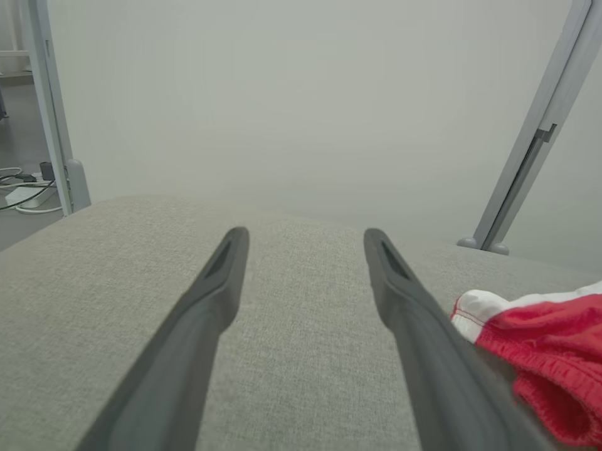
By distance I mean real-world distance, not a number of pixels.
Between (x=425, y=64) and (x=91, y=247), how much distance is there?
0.571 metres

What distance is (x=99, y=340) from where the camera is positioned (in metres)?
0.206

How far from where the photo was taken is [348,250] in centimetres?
33.4

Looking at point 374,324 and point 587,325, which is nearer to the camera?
point 587,325

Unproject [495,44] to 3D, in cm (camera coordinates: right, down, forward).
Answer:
(33.2, -31.1, 49.0)

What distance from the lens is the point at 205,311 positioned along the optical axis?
74 millimetres

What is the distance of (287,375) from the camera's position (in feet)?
0.641

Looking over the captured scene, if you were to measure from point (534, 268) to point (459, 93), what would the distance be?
0.346 m

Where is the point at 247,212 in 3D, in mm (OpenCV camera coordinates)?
(-68, -16, 394)

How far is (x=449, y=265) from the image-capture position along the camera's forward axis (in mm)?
329

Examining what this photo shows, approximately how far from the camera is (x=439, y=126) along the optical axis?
56.9 cm

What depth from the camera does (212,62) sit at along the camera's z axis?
0.603 m

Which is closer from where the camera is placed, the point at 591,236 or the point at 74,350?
the point at 74,350

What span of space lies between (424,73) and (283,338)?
530 millimetres

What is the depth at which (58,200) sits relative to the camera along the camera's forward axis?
1.103 m

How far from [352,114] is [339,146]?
69 millimetres

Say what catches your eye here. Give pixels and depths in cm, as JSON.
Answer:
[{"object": "slanted metal post", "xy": [532, 145], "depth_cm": 56.3}]

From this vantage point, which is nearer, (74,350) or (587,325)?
(587,325)
